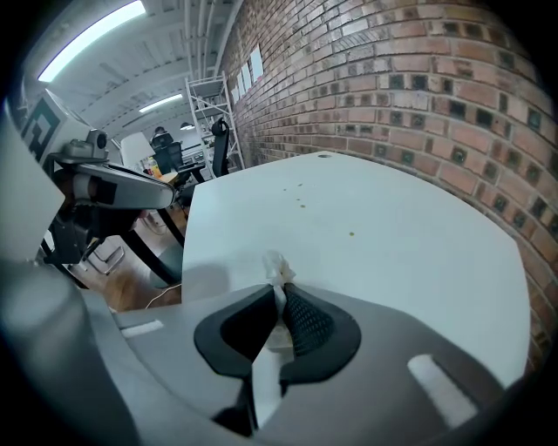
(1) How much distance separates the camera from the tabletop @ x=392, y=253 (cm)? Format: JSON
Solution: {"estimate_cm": 12.5}
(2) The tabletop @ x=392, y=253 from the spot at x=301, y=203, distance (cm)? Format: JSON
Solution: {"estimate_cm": 16.0}
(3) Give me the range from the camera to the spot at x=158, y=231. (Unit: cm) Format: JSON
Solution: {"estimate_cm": 167.8}
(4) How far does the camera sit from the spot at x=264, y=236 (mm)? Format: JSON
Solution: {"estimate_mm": 177}
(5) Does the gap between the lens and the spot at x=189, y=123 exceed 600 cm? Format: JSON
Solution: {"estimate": false}
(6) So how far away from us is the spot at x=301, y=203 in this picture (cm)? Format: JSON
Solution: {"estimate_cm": 23.2}
